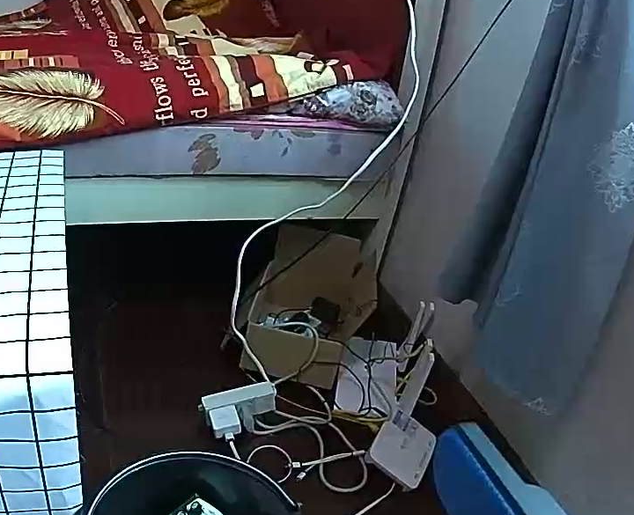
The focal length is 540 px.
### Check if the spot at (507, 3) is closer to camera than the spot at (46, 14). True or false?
true

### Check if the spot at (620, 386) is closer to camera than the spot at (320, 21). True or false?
true

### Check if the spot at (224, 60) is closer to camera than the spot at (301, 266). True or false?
true

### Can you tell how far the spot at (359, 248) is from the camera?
1.26 m

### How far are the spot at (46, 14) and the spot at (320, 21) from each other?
1.05 m

